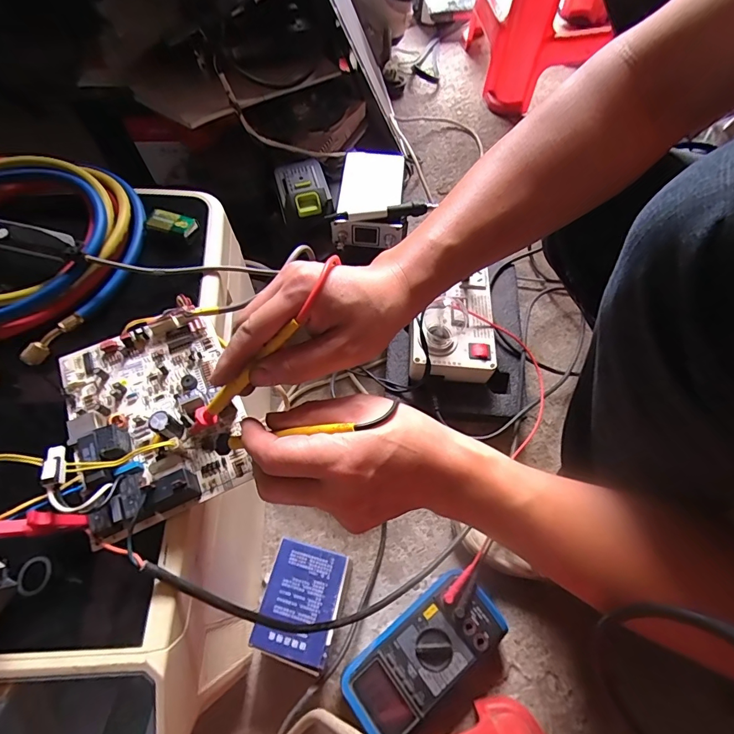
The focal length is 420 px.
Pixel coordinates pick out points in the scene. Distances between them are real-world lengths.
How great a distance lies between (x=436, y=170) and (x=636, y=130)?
2.213ft

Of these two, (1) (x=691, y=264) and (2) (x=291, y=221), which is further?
(2) (x=291, y=221)

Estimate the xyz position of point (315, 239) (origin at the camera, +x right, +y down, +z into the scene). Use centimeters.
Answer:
(-7.8, -19.1, 62.6)

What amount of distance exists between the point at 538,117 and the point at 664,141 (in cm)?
8.8

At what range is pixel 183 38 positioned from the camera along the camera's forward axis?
0.592 m

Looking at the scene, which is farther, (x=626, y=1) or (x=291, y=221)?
(x=626, y=1)

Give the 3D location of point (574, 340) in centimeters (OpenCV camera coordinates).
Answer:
(35.2, -4.5, 70.5)

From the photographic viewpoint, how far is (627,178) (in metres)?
0.303

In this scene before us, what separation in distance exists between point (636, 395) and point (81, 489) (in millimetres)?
361

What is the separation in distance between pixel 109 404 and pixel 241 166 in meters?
0.498

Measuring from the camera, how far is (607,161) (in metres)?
0.289

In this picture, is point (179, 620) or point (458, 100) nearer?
point (179, 620)

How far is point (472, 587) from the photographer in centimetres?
50.4

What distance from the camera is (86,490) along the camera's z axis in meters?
0.287

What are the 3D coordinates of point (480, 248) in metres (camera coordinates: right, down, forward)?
(0.080, -0.083, 0.293)

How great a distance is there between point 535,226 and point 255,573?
20.56 inches

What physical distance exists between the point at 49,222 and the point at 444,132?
31.64 inches

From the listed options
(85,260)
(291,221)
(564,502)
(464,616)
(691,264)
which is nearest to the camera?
(691,264)

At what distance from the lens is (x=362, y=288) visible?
260 millimetres

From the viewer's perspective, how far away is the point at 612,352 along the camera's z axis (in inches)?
9.65

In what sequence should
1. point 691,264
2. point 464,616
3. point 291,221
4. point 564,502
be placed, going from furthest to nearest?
point 291,221, point 464,616, point 564,502, point 691,264

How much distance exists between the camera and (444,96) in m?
1.015

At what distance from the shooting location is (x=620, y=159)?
289 millimetres
